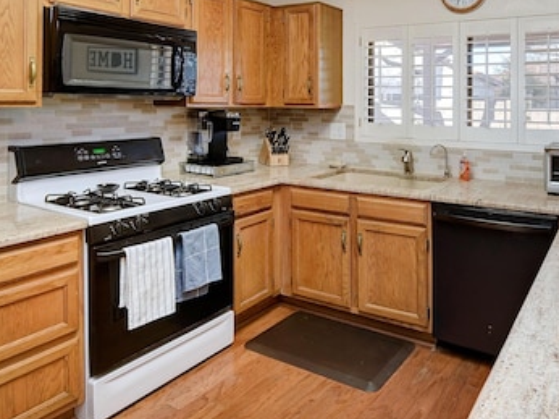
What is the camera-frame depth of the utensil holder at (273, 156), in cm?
378.5
